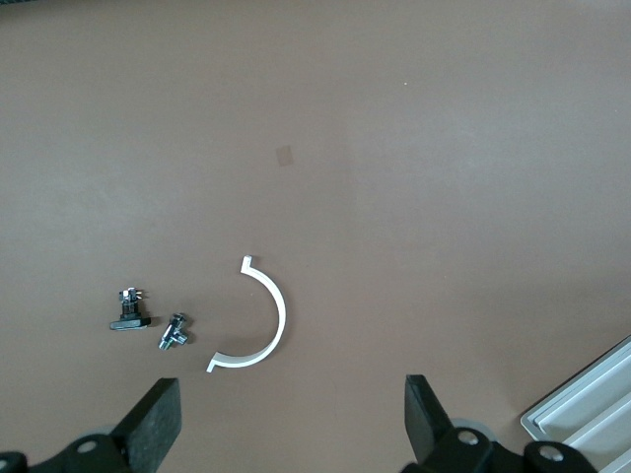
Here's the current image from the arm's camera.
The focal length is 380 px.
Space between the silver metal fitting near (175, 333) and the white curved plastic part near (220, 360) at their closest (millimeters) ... 47
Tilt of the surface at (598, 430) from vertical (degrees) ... 32
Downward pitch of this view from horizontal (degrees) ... 86
